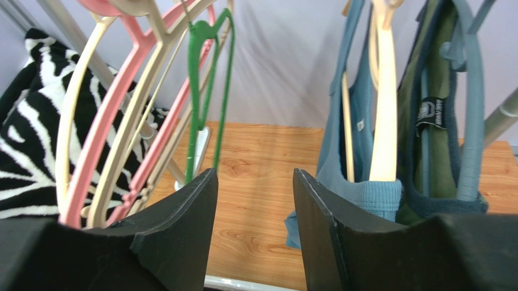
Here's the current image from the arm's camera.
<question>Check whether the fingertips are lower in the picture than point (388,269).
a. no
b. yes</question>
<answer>a</answer>
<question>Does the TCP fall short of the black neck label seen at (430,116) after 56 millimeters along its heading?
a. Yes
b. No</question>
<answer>a</answer>
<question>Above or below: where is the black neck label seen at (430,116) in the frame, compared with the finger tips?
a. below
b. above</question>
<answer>b</answer>
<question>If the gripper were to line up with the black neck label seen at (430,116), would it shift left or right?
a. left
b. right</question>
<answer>b</answer>
